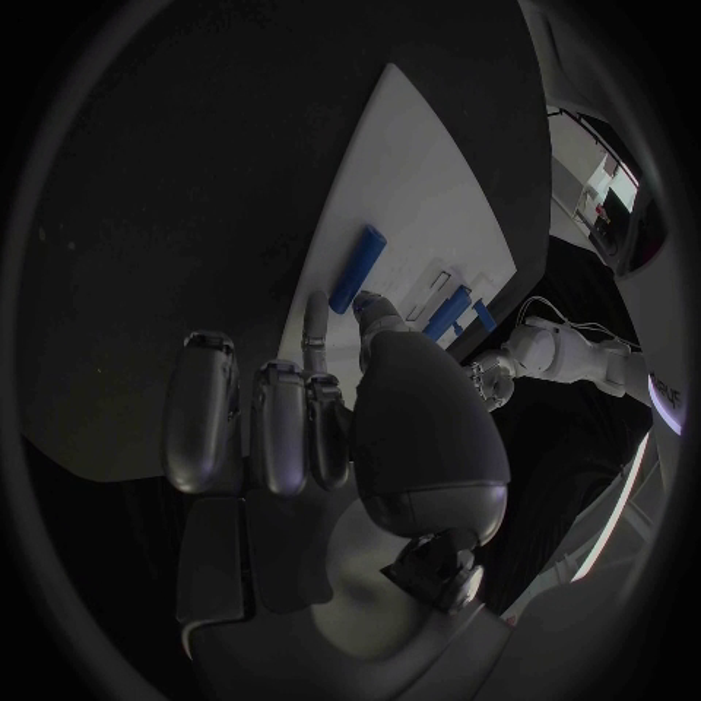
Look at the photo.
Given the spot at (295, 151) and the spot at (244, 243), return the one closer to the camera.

spot at (295, 151)

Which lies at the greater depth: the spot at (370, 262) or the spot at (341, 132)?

spot at (370, 262)

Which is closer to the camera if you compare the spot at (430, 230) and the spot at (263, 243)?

spot at (263, 243)

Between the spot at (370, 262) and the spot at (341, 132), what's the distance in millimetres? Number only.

61

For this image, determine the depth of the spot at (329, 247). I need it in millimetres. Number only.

108

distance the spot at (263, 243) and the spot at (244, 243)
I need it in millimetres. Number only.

10

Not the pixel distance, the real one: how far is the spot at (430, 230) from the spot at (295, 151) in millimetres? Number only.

106

